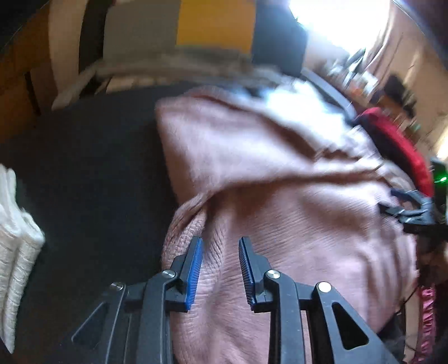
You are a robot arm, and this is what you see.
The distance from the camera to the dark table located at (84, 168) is 16.9 centimetres.
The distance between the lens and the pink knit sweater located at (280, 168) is 16.3 centimetres.
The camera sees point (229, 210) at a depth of 14.7 centimetres.
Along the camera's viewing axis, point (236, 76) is 55.2 centimetres out.
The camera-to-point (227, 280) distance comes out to 11.9 centimetres.
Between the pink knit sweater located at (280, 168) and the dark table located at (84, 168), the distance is 23.4 centimetres.
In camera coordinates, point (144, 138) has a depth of 21.0 centimetres.
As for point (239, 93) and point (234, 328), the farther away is point (239, 93).
